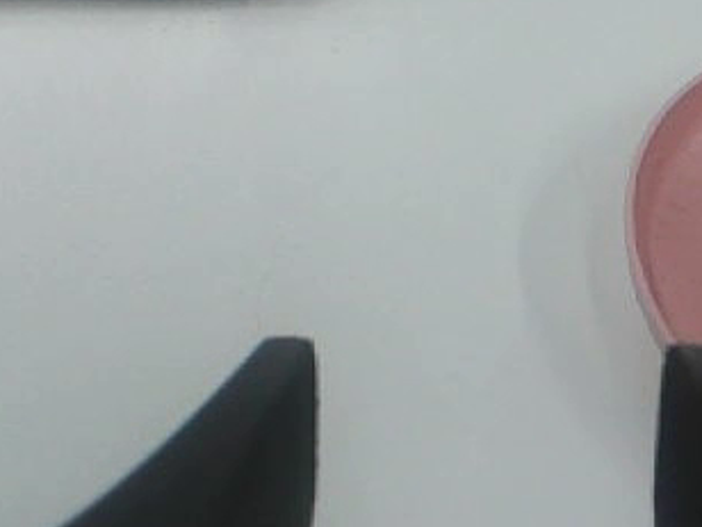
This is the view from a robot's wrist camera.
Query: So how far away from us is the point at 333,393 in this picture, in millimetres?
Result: 412 mm
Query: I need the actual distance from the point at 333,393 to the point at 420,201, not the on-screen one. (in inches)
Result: 3.5 in
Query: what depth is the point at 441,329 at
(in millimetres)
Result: 421 mm
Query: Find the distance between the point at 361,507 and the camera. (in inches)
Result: 15.2 in
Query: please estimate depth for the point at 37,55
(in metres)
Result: 0.530 m
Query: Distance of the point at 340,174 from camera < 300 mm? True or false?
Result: False
